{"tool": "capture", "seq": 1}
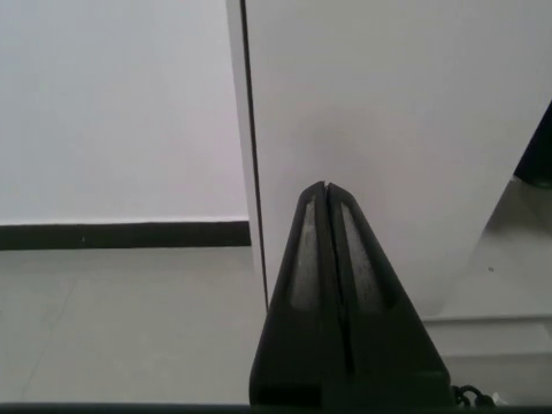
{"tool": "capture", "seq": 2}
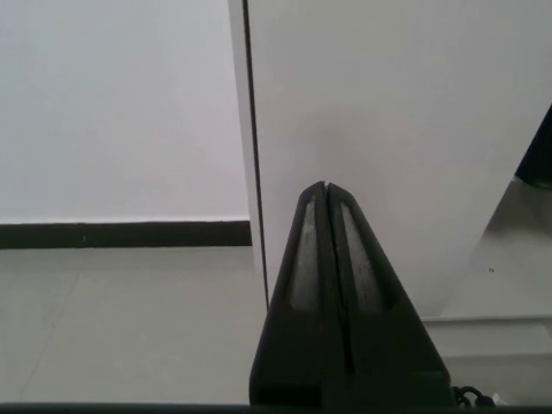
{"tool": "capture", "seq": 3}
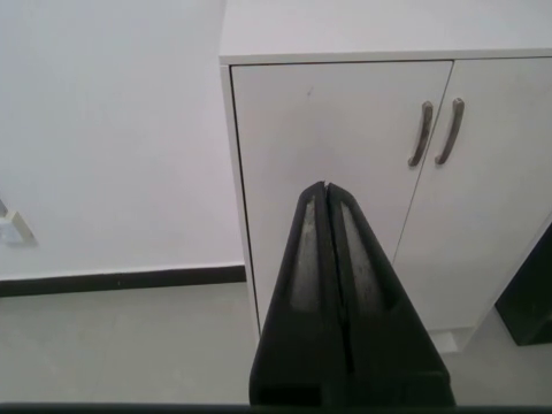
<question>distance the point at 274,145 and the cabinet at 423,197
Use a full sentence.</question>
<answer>A string stretched from the point at 274,145 to the cabinet at 423,197 would measure 10.8in.</answer>
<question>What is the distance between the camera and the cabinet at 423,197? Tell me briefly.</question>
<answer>The cabinet at 423,197 lies at roughly 24.3in from the camera.</answer>
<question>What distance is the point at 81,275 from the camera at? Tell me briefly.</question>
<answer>The point at 81,275 appears at a camera distance of 46.0in.</answer>
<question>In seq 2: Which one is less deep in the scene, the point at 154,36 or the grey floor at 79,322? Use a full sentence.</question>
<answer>Of the point at 154,36 and the grey floor at 79,322, the lower depth value goes to the point at 154,36.</answer>
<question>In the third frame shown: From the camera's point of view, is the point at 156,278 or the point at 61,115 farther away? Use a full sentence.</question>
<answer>Measured from the camera, the farther of the point at 61,115 and the point at 156,278 is the point at 156,278.</answer>
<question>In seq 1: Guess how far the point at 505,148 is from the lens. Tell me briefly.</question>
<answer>The point at 505,148 is at a depth of 14.3in.</answer>
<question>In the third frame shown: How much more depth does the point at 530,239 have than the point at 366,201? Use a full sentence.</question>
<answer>The range offset of the point at 530,239 beyond the point at 366,201 is 3.8in.</answer>
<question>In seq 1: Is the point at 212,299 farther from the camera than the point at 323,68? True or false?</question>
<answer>True</answer>
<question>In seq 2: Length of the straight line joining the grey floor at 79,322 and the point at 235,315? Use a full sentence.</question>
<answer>The distance from the grey floor at 79,322 to the point at 235,315 is 12.4in.</answer>
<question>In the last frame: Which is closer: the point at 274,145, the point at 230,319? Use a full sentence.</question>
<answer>Looking at the point at 274,145 and the point at 230,319, what sits nearer the lens is the point at 274,145.</answer>
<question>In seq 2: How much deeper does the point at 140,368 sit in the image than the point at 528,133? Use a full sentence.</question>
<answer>Along the depth axis, the point at 140,368 lies beyond the point at 528,133 by 14.1in.</answer>
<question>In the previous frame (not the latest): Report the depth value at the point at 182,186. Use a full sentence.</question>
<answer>The camera sees the point at 182,186 at a depth of 31.3in.</answer>
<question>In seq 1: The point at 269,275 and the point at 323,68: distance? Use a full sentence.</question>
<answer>The distance from the point at 269,275 to the point at 323,68 is 10.7in.</answer>
